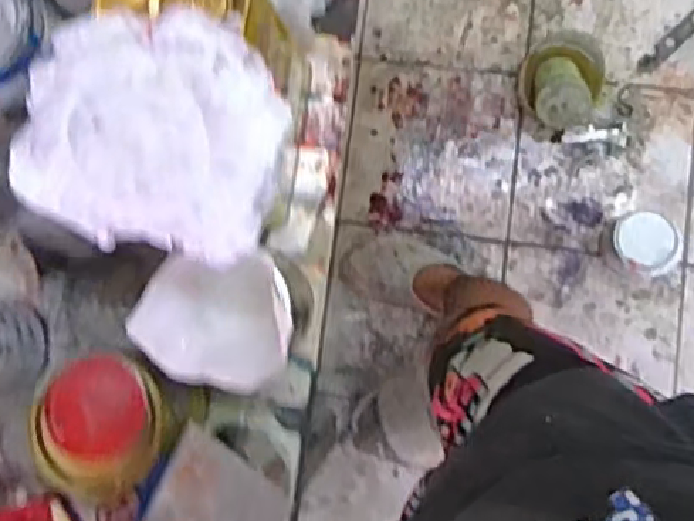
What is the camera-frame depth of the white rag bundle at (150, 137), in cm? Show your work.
Edges: (10, 142), (287, 142)
Physical size parallel to the image plane: about 17.7 cm
Apparent size = 287 - 10 = 277 px
Focal length: about 810 px
Depth = focal length * physical size / apparent size = 810 * 17.7 / 277 = 51.8 cm
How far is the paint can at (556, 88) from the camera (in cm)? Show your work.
Edges: (560, 31), (560, 134)
Physical size parallel to the image plane: about 17.7 cm
Apparent size = 134 - 31 = 103 px
Depth = focal length * physical size / apparent size = 810 * 17.7 / 103 = 139.2 cm
